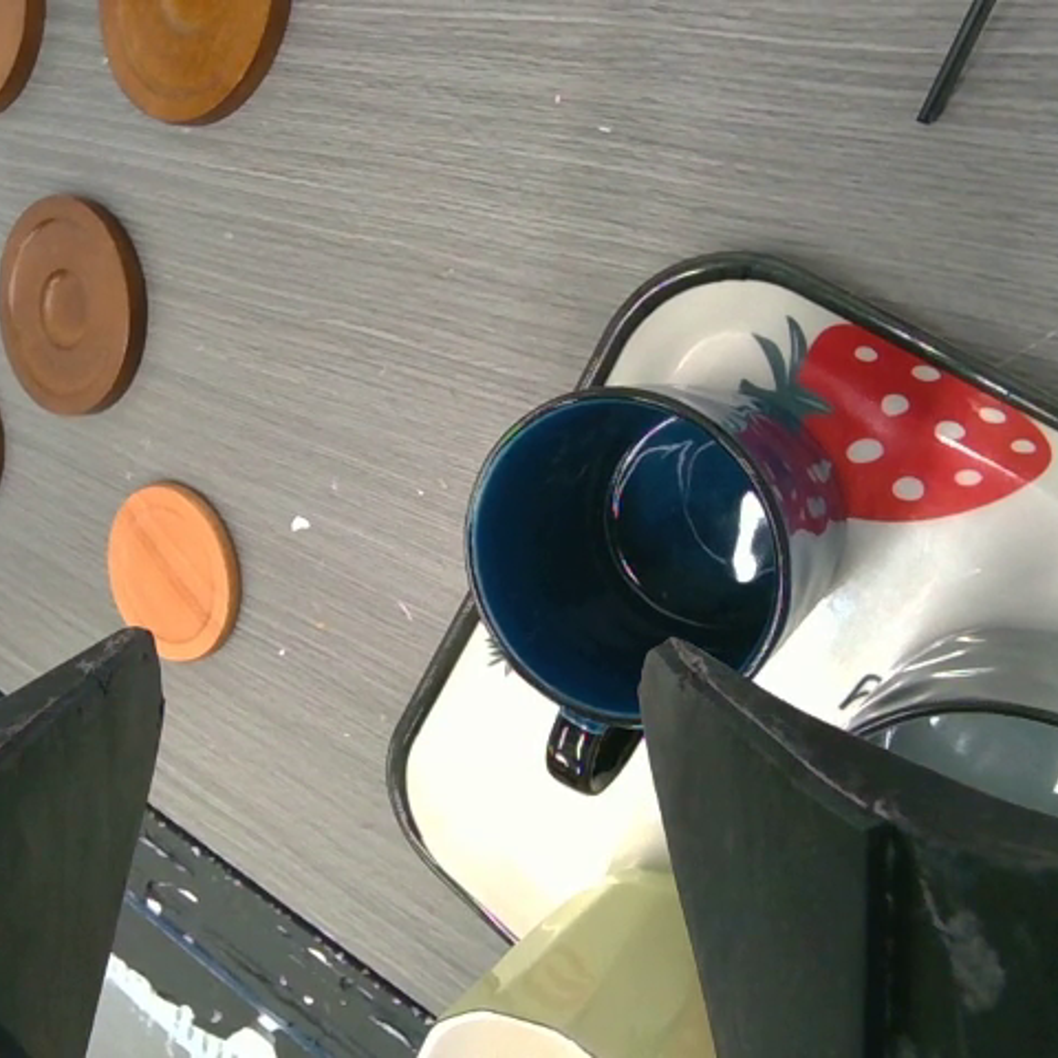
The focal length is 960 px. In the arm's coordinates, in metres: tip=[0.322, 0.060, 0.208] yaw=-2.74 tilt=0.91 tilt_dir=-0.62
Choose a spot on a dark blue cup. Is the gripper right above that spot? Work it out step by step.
Dark blue cup: at (653, 505)
Spot straight below the gripper: (734, 530)
Gap right in the picture ≈ -0.026 m
Gap up in the picture ≈ 0.007 m
Picture right, in the arm's axes = (cos(yaw), sin(yaw)) = (cos(-2.74), sin(-2.74)) = (-0.920, -0.391)
Picture up, in the arm's axes = (-sin(yaw), cos(yaw)) = (0.391, -0.920)
Move = gap right * picture right + gap up * picture up = -0.026 * (-0.920, -0.391) + 0.007 * (0.391, -0.920) = (0.027, 0.004) m
Goal = tip + move = (0.322, 0.060) + (0.027, 0.004) = (0.349, 0.064) m
Length of the move = sqrt(0.027^2 + 0.004^2) = 0.027 m
Lined up (within 0.02 m)? 0.027 >= 0.02, so no
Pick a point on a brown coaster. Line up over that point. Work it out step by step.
Brown coaster: at (192, 49)
Spot straight below the gripper: (734, 530)
Gap right in the picture ≈ -0.236 m
Gap up in the picture ≈ 0.192 m
Picture right, in the arm's axes = (cos(yaw), sin(yaw)) = (cos(-2.74), sin(-2.74)) = (-0.920, -0.391)
Picture up, in the arm's axes = (-sin(yaw), cos(yaw)) = (0.391, -0.920)
Move = gap right * picture right + gap up * picture up = -0.236 * (-0.920, -0.391) + 0.192 * (0.391, -0.920) = (0.292, -0.084) m
Goal = tip + move = (0.322, 0.060) + (0.292, -0.084) = (0.614, -0.024) m
Length of the move = sqrt(0.292^2 + (-0.084)^2) = 0.304 m
Lined up to begin with (within 0.02 m)? 0.304 >= 0.02, so no
